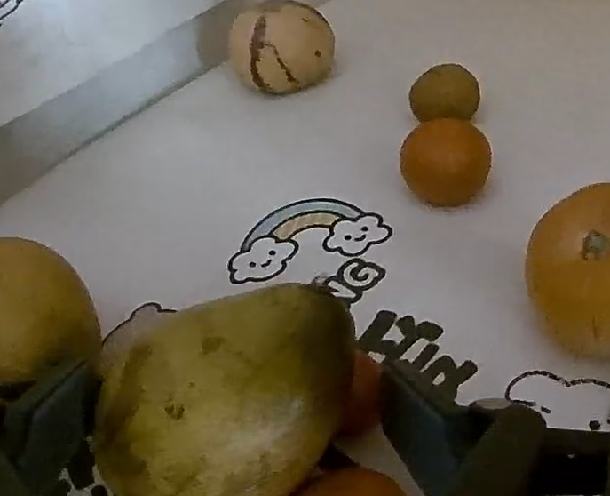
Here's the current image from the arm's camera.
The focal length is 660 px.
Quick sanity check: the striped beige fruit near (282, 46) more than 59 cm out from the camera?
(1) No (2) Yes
(1)
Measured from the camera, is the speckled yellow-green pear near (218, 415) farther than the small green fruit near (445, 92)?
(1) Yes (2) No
(2)
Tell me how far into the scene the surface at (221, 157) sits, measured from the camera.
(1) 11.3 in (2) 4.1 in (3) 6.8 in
(1)
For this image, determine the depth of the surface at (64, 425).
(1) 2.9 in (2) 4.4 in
(2)
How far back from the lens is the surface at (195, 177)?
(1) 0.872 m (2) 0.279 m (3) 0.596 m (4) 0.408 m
(2)
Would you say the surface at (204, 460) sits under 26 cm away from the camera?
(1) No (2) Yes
(2)
